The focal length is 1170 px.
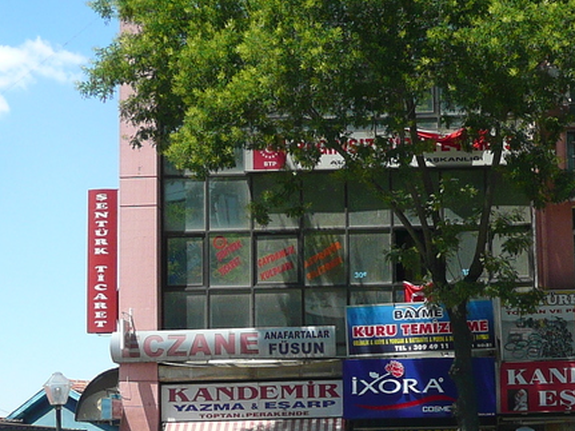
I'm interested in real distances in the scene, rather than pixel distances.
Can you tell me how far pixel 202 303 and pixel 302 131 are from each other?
243 inches

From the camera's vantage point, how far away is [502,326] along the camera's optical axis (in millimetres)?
23690

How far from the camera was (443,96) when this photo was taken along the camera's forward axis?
20.8 m

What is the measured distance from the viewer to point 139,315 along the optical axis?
2504 cm

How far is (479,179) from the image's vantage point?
2500 centimetres

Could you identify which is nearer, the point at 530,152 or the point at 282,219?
the point at 530,152

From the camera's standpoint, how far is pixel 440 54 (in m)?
19.2

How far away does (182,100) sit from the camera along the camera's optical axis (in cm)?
2197

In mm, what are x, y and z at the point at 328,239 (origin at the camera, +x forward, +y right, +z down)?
(25308, 904, 523)

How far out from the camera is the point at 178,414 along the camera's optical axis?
24874 millimetres

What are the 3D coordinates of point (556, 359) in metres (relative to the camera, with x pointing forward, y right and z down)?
(23.27, 5.46, 2.91)

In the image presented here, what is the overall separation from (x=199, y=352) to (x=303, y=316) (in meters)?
2.38

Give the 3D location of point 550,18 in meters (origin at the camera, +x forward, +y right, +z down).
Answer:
(18.71, 4.22, -3.16)

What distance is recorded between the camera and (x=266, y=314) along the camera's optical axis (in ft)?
82.6

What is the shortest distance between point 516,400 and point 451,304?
3880 mm

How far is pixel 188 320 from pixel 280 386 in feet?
8.17

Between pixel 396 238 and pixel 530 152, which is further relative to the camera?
pixel 396 238

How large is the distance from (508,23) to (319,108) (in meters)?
3.58

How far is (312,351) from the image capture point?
2427 cm

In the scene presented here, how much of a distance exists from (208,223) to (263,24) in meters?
6.86
